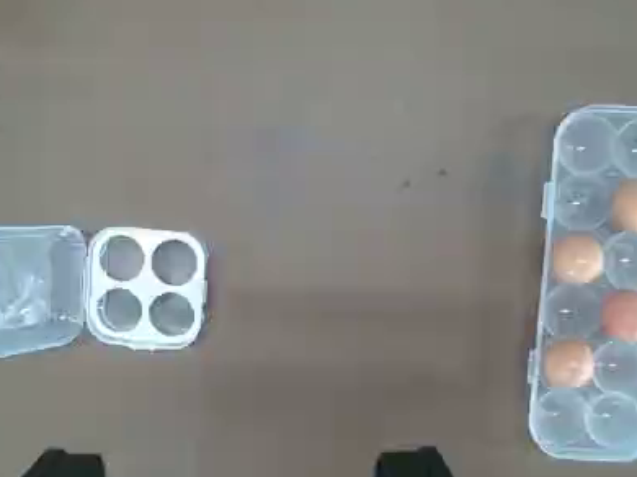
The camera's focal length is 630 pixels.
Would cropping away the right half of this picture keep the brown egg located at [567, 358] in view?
No.
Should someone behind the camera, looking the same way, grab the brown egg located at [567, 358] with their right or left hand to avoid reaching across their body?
Right.
